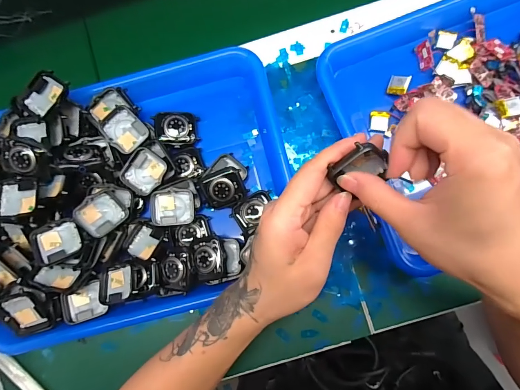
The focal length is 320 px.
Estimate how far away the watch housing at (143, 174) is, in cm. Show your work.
Edges: (158, 155), (131, 189)
Physical size ≈ 4.5 cm
Size in pixels = sqrt((158 - 131)^2 + (189 - 155)^2) = 43 px
Depth = focal length * physical size / size in pixels = 320 * 4.5 / 43 = 33.5 cm
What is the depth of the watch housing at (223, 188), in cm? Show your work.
Edges: (203, 196), (243, 180)
Physical size ≈ 4.4 cm
Size in pixels = sqrt((243 - 203)^2 + (196 - 180)^2) = 43 px
Depth = focal length * physical size / size in pixels = 320 * 4.4 / 43 = 32.7 cm
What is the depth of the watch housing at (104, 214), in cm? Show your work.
Edges: (72, 213), (129, 213)
Physical size ≈ 5.6 cm
Size in pixels = 129 - 72 = 57 px
Depth = focal length * physical size / size in pixels = 320 * 5.6 / 57 = 31.4 cm
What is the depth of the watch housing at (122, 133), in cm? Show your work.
Edges: (109, 116), (139, 146)
Physical size ≈ 4.4 cm
Size in pixels = sqrt((139 - 109)^2 + (146 - 116)^2) = 42 px
Depth = focal length * physical size / size in pixels = 320 * 4.4 / 42 = 33.5 cm
